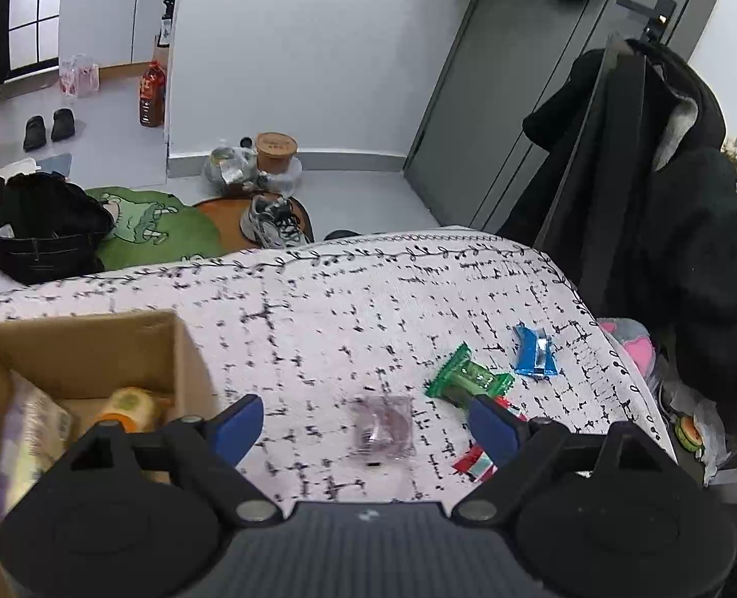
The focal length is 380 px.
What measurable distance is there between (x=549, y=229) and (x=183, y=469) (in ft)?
1.70

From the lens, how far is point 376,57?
1.09m

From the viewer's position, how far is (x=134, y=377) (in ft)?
0.71

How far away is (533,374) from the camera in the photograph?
0.34 metres

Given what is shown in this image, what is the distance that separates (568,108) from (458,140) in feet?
2.40

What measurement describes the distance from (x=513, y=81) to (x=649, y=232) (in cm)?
83.6

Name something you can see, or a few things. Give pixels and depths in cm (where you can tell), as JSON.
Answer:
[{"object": "matt brown cardboard box", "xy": [90, 346], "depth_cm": 18.3}, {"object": "clear packet", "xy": [384, 426]}]

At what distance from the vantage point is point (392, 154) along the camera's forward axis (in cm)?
144.7

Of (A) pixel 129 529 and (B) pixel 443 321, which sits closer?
(A) pixel 129 529

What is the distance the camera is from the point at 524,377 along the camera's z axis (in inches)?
13.25

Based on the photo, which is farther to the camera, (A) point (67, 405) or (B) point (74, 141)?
(B) point (74, 141)

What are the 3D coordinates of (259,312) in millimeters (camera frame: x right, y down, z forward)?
(-92, 12, 311)

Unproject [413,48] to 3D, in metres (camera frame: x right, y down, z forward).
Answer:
(0.156, -0.872, 1.096)

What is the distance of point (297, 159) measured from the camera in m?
1.21

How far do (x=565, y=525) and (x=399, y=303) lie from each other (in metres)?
0.30

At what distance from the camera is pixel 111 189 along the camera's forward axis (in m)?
1.01

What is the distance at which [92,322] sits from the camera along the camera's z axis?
173 mm
